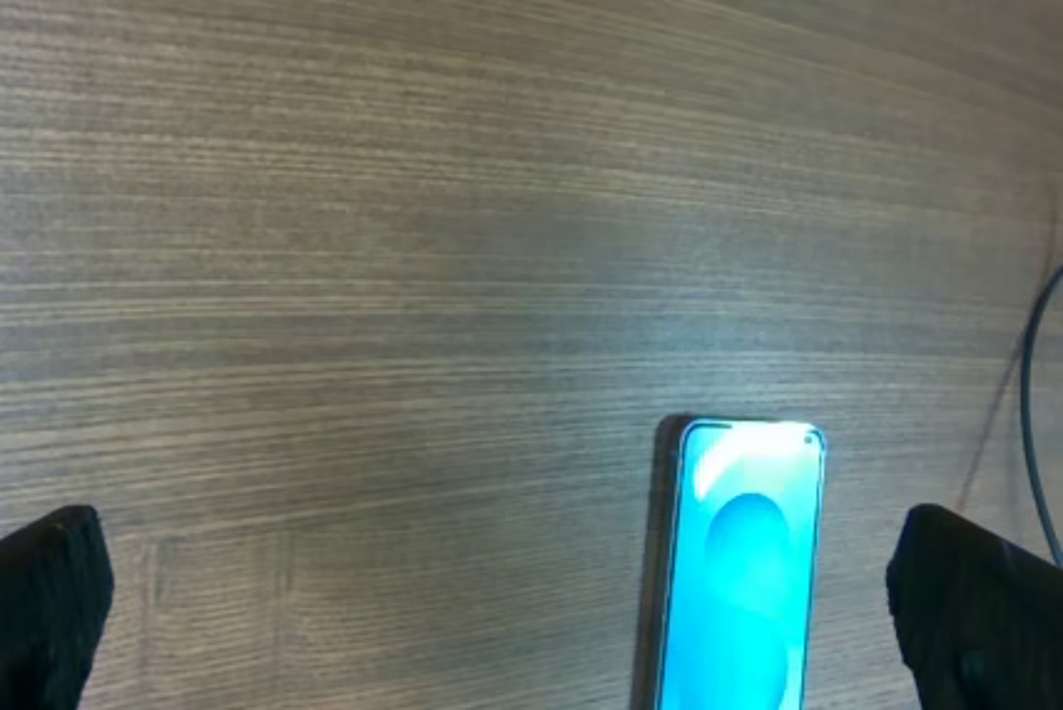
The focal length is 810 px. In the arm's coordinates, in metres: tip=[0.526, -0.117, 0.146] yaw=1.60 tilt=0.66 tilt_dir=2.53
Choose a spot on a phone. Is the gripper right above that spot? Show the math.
Phone: pixel (745, 462)
Spot straight below the gripper: (275, 404)
Offset right in the picture: about 0.173 m
Offset up in the picture: about -0.026 m
Picture right, in the arm's axes = (cos(yaw), sin(yaw)) = (cos(1.60), sin(1.60)) = (-0.029, 1.000)
Picture up, in the arm's axes = (-sin(yaw), cos(yaw)) = (-1.000, -0.029)
Move = offset right * picture right + offset up * picture up = 0.173 * (-0.029, 1.000) + (-0.026) * (-1.000, -0.029) = (0.021, 0.174) m
New position = tip + move = (0.526, -0.117) + (0.021, 0.174) = (0.547, 0.057) m
Distance to move = sqrt(0.021^2 + 0.174^2) = 0.175 m
Lined up (within 0.02 m)? 0.175 >= 0.02, so no
